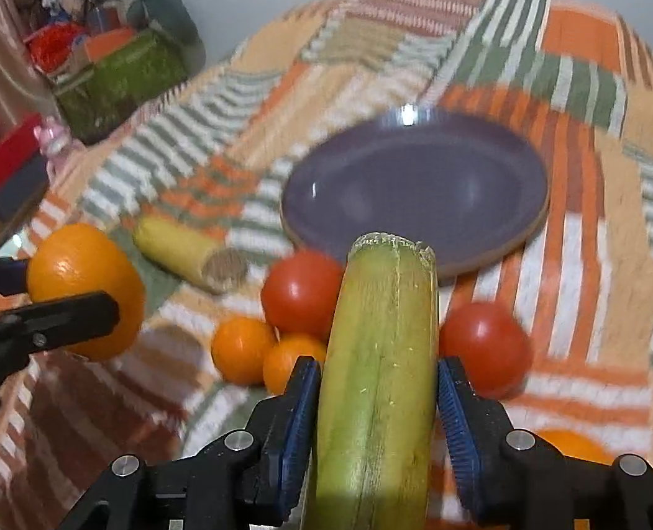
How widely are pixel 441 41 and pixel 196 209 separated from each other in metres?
0.359

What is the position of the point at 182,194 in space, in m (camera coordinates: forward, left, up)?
(0.342, 0.137, 0.066)

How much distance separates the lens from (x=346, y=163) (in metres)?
0.301

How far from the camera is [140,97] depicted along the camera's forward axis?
4.302 feet

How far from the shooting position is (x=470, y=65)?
1.256 feet

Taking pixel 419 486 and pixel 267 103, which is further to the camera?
pixel 267 103

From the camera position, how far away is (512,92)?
327 mm

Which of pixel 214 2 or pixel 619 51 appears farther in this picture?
pixel 214 2

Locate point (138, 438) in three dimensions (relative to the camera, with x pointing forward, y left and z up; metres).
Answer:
(0.178, 0.106, -0.093)

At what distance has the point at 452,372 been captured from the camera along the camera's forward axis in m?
0.102

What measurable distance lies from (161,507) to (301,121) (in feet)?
1.233

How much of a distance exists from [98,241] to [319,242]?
0.136 metres

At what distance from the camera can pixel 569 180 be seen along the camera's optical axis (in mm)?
242

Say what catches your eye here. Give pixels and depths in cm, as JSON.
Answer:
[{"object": "yellow-green corn cob", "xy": [377, 417], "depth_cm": 9.1}, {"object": "green box", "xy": [119, 82], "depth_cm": 121.1}]

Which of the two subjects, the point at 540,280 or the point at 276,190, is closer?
the point at 540,280

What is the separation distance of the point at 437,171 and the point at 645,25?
4.200ft

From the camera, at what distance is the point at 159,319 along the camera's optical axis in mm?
244

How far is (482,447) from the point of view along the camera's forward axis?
0.237 feet
